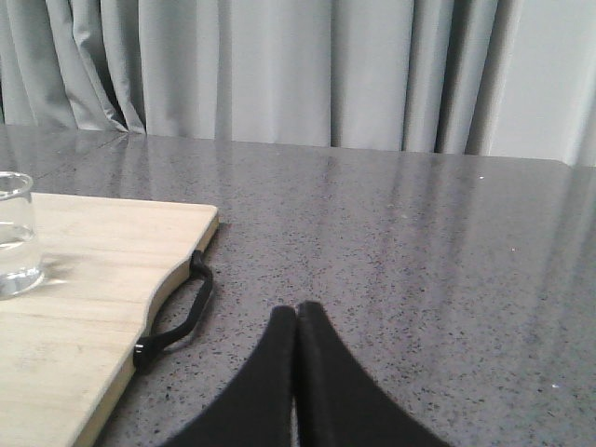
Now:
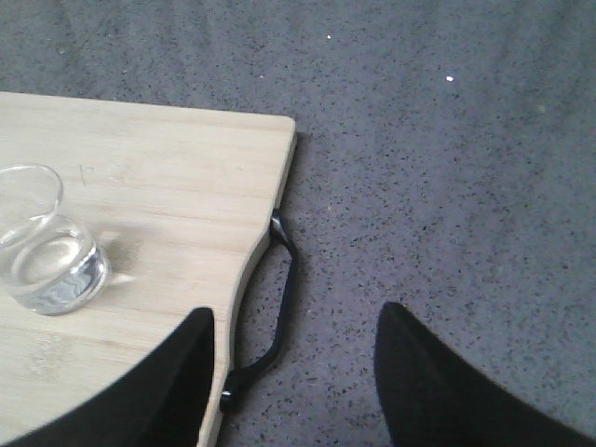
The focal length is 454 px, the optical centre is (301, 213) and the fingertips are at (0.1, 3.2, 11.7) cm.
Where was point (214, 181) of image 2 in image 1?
[147, 233]
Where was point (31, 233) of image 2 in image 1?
out of view
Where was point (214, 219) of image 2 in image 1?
[144, 252]
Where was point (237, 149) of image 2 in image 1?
[168, 219]
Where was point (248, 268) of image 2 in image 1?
[169, 280]
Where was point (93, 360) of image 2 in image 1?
[21, 325]
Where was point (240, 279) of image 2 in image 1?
[162, 284]
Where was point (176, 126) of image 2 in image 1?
[119, 207]
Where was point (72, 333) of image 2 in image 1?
[3, 310]
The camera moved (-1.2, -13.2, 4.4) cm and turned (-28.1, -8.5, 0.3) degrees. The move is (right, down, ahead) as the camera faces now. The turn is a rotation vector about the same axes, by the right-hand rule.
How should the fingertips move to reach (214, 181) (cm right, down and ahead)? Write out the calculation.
Match in image 1: (147, 233)
Lens distortion: small
Corrected for the turn = (147, 233) rotated by (28.1, 8.5, -0.3) degrees = (208, 0)
Disparity in y = 0 - 181 = -181 px
Pixels from centre = 0 - 213 = -213 px
Depth = (focal length * move down - pixels from centre * move ahead) / disparity = (454 * (-13.2) - (-213) * 4.4) / (-181) = (-5992.8 - (-937.2)) / (-181) = -5055.6 / (-181) = 27.9 cm
Right of the camera = (x - centre x) * depth / focal length = (214 - 301) * 27.9 / 454 = -5.3 cm
Down from the camera = (y - centre y) * depth / focal length = (181 - 213) * 27.9 / 454 = -2.0 cm
Offset = (right, down, depth) - fingertips = (-5.3, -2.0, 27.9) - (0.1, 3.2, 11.7) = (-5.4, -5.2, 16.2) cm
Between the fingers? no
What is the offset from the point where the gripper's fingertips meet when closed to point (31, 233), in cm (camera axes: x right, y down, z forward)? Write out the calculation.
Match in image 1: out of view, so can't triangulate
Estimated depth ≈ 21.5 cm
Right of the camera ≈ -12.6 cm
Down from the camera ≈ 0.9 cm
Offset = (right, down, depth) - fingertips = (-12.6, 0.9, 21.5) - (0.1, 3.2, 11.7) = (-12.7, -2.3, 9.8) cm
Between the fingers? no
